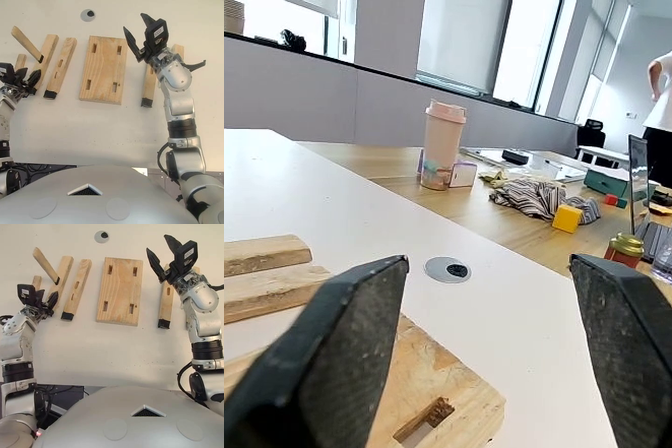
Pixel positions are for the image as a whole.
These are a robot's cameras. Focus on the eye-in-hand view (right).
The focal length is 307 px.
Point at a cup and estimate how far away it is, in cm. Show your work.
Position in the image: (441, 146)
Edge pixels: (428, 188), (448, 104)
Span in pixels = √((448 - 428)² + (188 - 104)²) = 86 px
Physical span ≈ 18.4 cm
Depth = focal length · physical span / span in pixels = 307 · 18.4 / 86 = 65.7 cm
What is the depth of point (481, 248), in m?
0.474
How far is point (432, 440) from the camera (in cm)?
16.4
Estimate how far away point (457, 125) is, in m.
0.674
